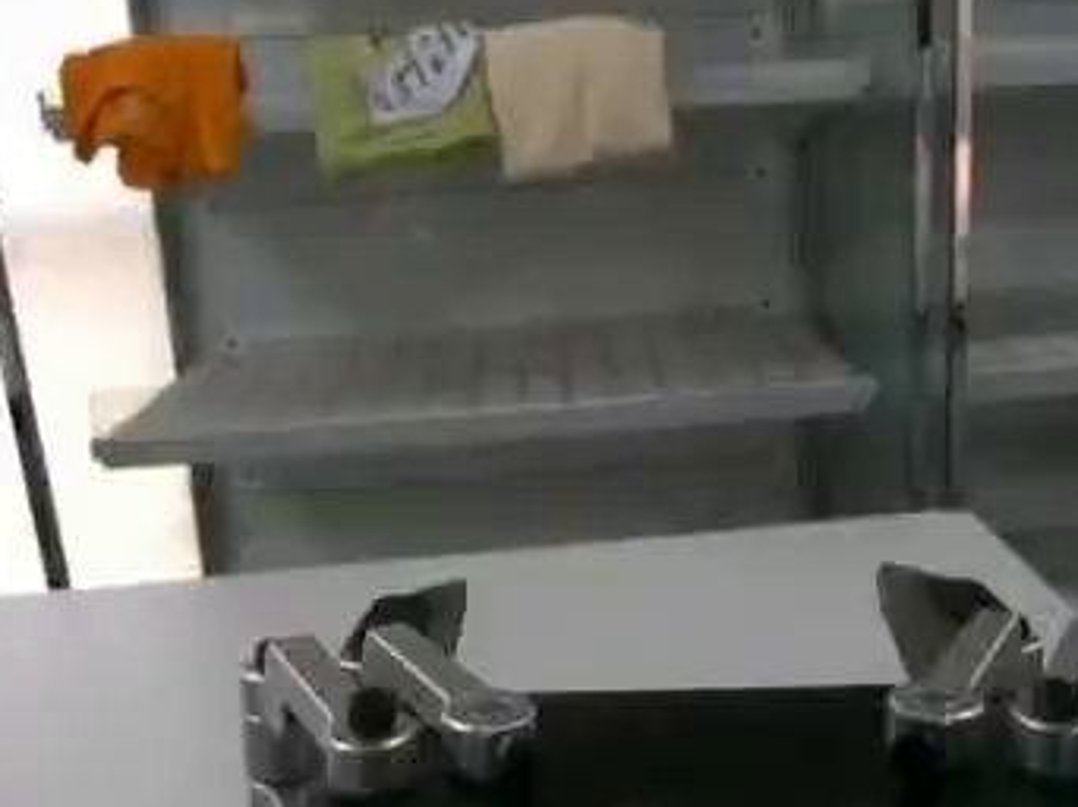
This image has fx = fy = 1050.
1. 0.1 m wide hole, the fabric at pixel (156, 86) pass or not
no
